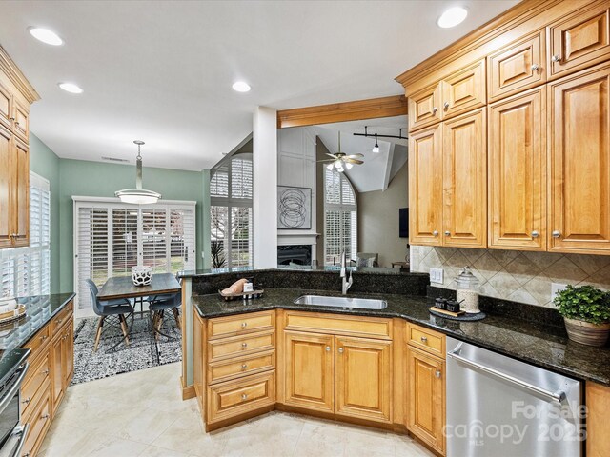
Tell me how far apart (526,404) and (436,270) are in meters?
1.20

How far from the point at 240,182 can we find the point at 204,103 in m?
3.81

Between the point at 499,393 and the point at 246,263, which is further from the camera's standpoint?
the point at 246,263

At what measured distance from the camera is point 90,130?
3.75 m

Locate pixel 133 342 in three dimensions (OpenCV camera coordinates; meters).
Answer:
(-2.22, 1.48, 4.04)

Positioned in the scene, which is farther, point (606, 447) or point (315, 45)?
point (315, 45)

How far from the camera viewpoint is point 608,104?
4.70ft

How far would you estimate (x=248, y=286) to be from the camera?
8.58 feet

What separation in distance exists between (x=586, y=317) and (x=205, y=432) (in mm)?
2445

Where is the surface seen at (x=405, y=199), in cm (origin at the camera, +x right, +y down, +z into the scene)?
(247, -71, 766)

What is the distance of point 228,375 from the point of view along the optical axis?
7.38ft

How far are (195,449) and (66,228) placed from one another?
4592mm

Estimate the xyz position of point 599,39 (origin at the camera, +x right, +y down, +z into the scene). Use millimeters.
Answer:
(1380, -885, 1458)

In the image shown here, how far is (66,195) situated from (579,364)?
644cm

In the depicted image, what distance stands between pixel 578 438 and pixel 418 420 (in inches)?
36.1

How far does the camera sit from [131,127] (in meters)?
3.63

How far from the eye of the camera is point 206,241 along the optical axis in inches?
240

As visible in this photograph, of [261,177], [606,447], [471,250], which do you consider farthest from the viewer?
[261,177]

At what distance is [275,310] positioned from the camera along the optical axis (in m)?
2.43

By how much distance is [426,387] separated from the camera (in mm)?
1968

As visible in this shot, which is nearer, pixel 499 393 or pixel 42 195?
pixel 499 393

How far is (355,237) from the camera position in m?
8.62

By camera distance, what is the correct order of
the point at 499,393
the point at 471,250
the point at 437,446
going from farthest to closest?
the point at 471,250 → the point at 437,446 → the point at 499,393
